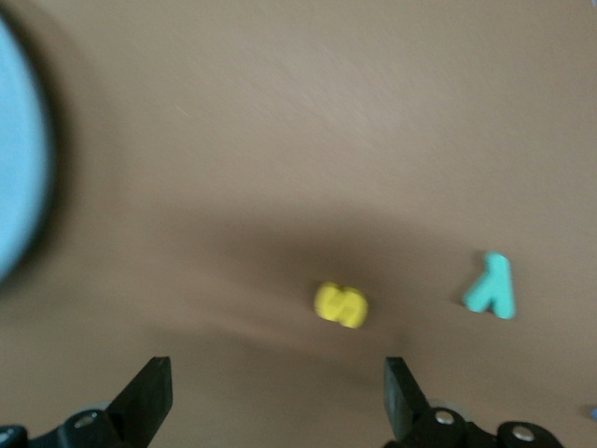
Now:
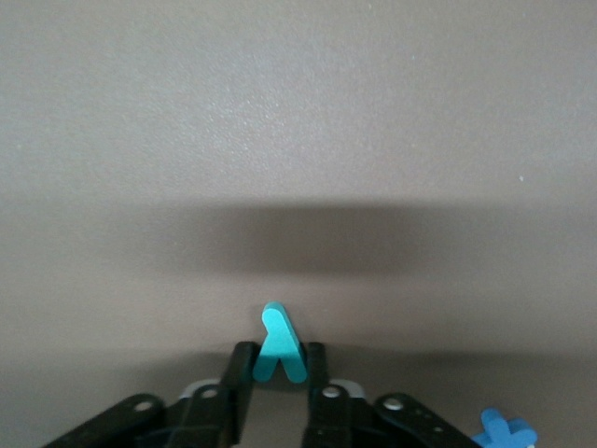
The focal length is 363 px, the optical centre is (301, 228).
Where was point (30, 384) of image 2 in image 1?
[277, 249]
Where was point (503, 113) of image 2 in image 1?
out of view
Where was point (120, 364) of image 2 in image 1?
[354, 258]
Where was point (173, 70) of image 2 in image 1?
[500, 43]
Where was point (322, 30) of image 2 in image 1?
out of view
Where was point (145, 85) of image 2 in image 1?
[473, 47]
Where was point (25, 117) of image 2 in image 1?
[368, 40]
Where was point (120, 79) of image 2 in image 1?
[455, 36]
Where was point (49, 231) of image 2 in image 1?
[347, 135]
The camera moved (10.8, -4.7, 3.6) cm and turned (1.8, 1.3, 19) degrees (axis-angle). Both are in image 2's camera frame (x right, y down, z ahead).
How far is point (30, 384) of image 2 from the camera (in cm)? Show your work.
In image 1: (277, 249)
Lens distortion: small
Without the rotation = (277, 249) rotated by (-1.8, -1.3, -19) degrees = (279, 268)
Shift in x = 279 - 30 = 249 px
Pixels from centre = 279 - 301 = -22 px
Depth = (focal length · move right - pixels from centre · move ahead) / shift = (363 · 10.8 - (-22) · 3.6) / 249 = (3920.4 - (-79.2)) / 249 = 3999.6 / 249 = 16.1 cm
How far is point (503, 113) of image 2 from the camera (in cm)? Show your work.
In image 1: out of view, so can't triangulate
Estimated depth ≈ 14.1 cm
